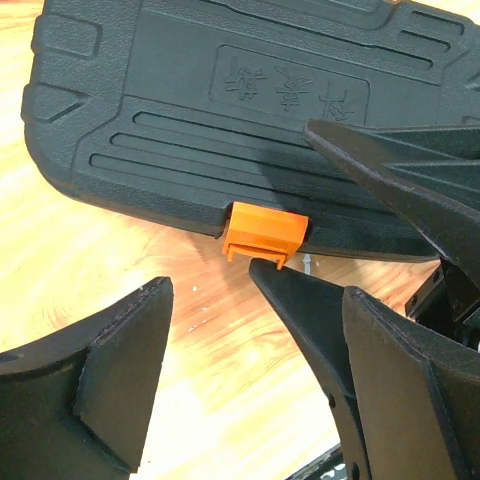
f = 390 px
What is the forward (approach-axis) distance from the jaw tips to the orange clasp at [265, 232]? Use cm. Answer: Estimated 4.6 cm.
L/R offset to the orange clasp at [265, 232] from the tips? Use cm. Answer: 0.3 cm right to line up with the orange clasp at [265, 232].
